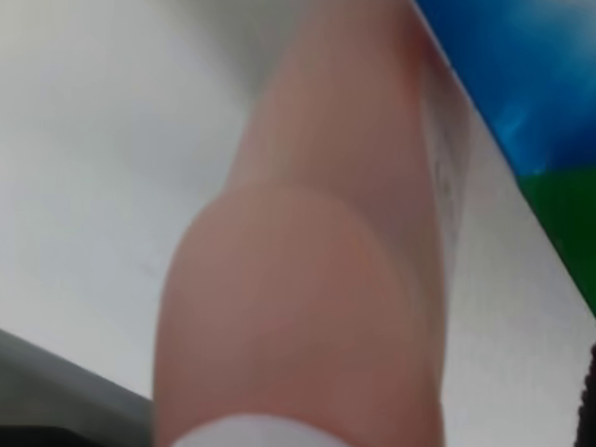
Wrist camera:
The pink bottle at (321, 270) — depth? 0.100 m
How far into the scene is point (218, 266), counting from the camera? 0.101 m
